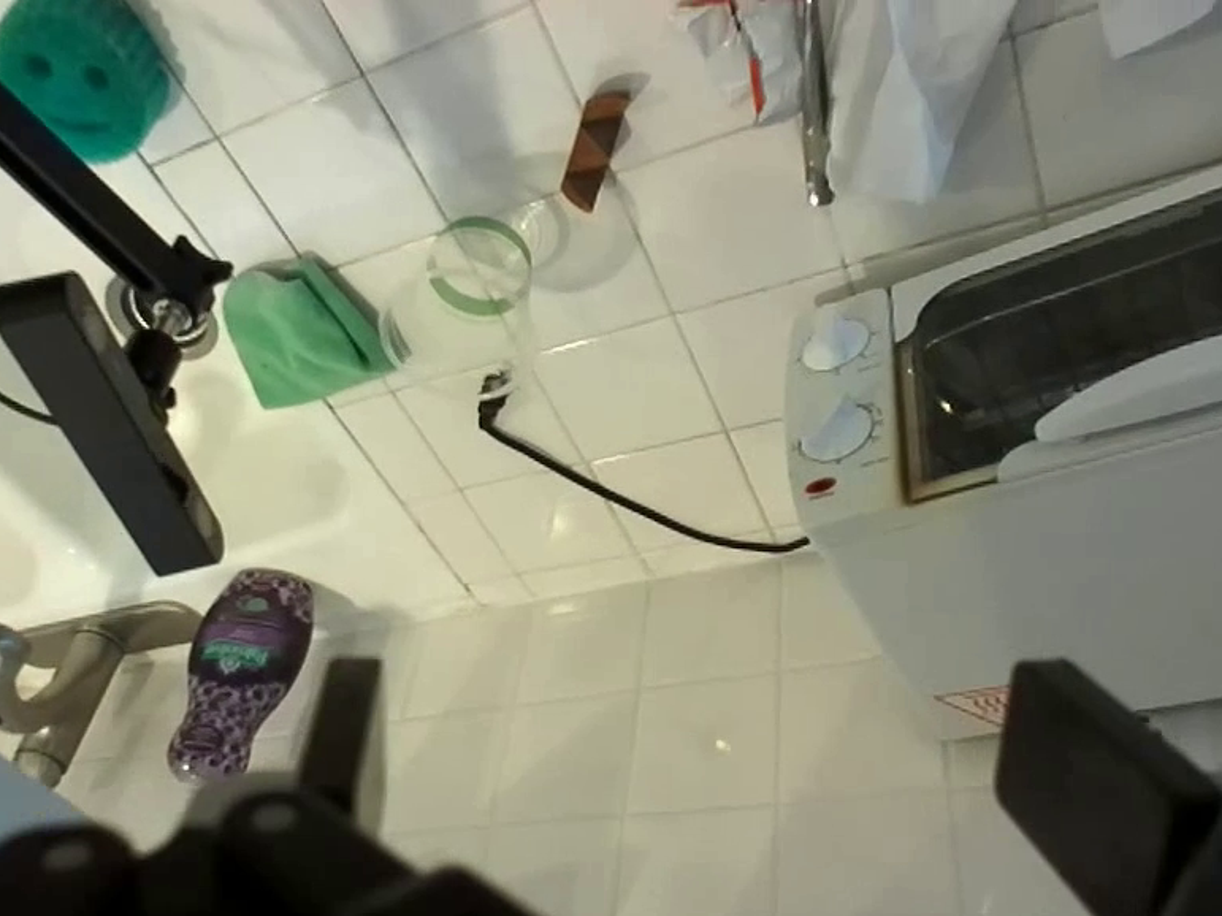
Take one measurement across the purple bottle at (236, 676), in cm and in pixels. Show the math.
Real size: about 8.8 cm
Endpoints: (189, 661), (285, 693)
Size in pixels = sqrt((285 - 189)^2 + (693 - 661)^2) = 101 px
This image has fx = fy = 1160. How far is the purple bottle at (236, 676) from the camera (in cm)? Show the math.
Depth = focal length * real size / size in pixels = 1160 * 8.8 / 101 = 101.1 cm
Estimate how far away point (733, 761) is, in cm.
84.3
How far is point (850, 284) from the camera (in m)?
0.74
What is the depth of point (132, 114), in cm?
69.8
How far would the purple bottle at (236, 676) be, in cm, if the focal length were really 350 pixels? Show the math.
Depth = focal length * real size / size in pixels = 350 * 8.8 / 101 = 30.5 cm
